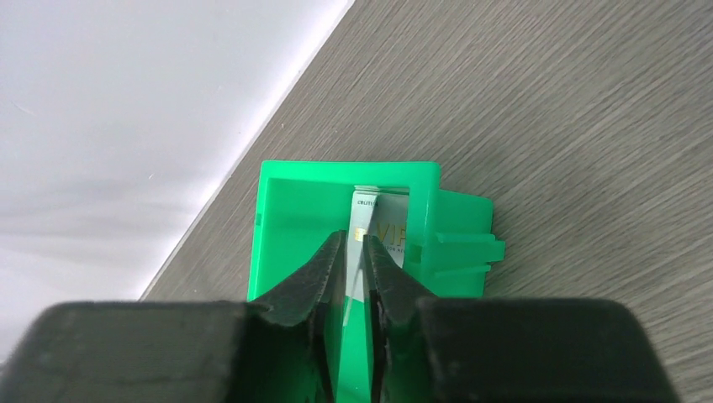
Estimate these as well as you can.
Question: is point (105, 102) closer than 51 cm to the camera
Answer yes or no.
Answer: Yes.

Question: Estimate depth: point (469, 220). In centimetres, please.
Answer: 17.4 cm.

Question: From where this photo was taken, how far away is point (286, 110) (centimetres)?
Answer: 34.0 cm.

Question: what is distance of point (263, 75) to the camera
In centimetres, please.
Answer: 34.4 cm.

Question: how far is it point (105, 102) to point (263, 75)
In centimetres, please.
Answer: 13.6 cm.

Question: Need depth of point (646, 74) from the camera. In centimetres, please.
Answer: 15.8 cm.

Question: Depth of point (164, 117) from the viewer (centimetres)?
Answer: 34.1 cm.

